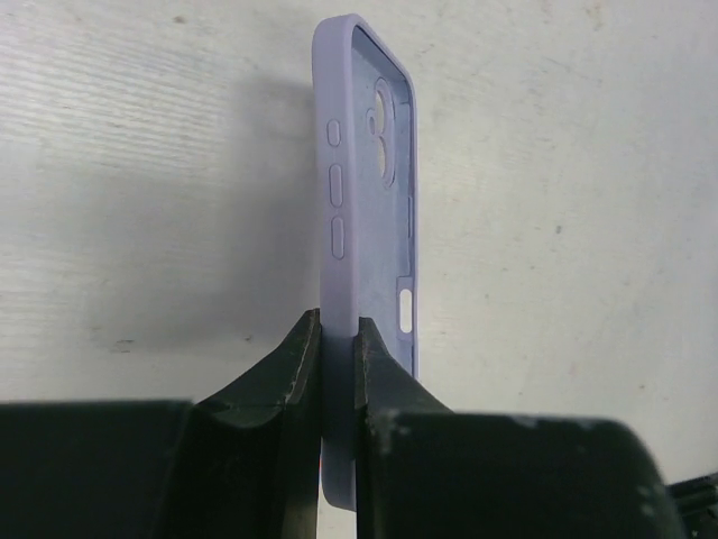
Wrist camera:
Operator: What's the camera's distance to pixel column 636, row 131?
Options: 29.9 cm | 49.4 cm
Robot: 29.9 cm
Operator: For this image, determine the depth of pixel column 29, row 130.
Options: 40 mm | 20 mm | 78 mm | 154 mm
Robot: 154 mm
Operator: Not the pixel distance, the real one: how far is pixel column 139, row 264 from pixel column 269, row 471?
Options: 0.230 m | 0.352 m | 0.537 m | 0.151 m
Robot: 0.151 m
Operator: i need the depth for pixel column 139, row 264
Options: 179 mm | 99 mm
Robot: 179 mm
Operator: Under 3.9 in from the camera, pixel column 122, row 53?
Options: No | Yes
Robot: No
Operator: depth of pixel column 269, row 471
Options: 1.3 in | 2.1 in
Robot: 2.1 in
